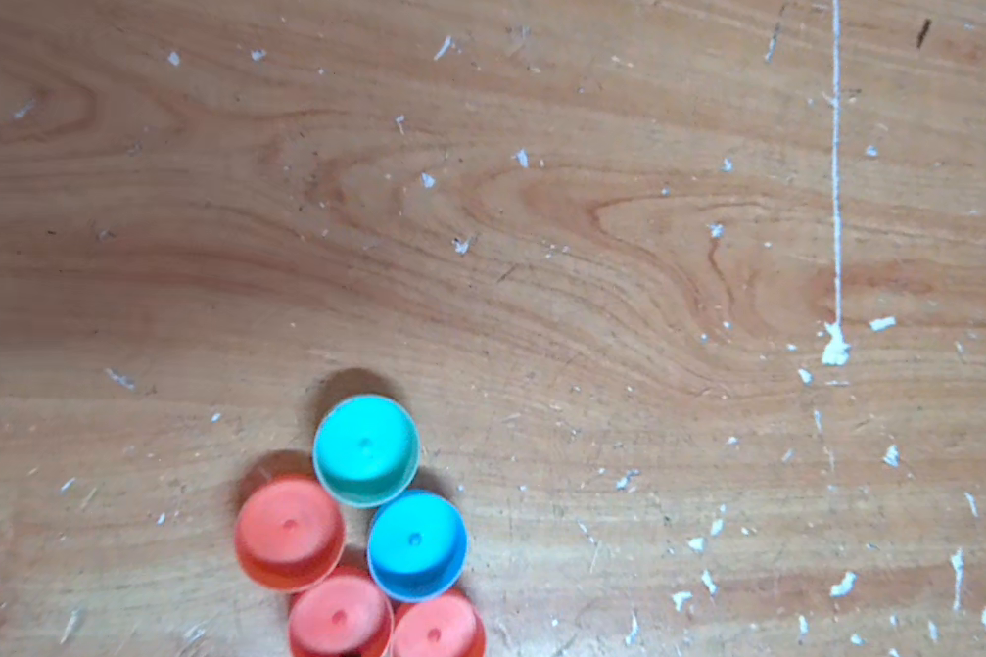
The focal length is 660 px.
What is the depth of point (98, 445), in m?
0.154
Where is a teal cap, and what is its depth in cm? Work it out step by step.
Position in the image: (369, 434)
Edge pixels: (327, 490), (406, 412)
Apparent size = sqrt((406 - 327)^2 + (490 - 412)^2) = 111 px
Actual size ≈ 2.7 cm
Distance = focal length * actual size / apparent size = 660 * 2.7 / 111 = 16.1 cm
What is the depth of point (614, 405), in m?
0.193
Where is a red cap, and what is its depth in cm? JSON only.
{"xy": [435, 630], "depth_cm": 17.9}
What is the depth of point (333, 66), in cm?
16.2
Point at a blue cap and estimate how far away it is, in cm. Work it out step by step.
Position in the image: (415, 544)
Edge pixels: (418, 491), (418, 601)
Apparent size = 601 - 491 = 110 px
Actual size ≈ 2.8 cm
Distance = focal length * actual size / apparent size = 660 * 2.8 / 110 = 16.8 cm
